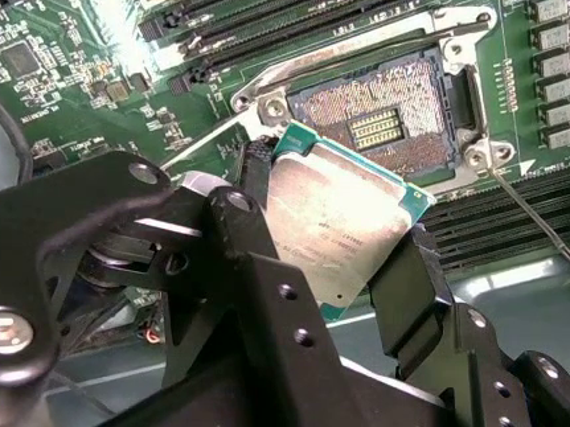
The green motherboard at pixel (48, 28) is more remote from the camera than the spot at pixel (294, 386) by 12.5 cm.
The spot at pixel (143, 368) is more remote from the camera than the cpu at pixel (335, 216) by 14.0 cm.
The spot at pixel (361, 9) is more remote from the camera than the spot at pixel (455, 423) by 9.7 cm.
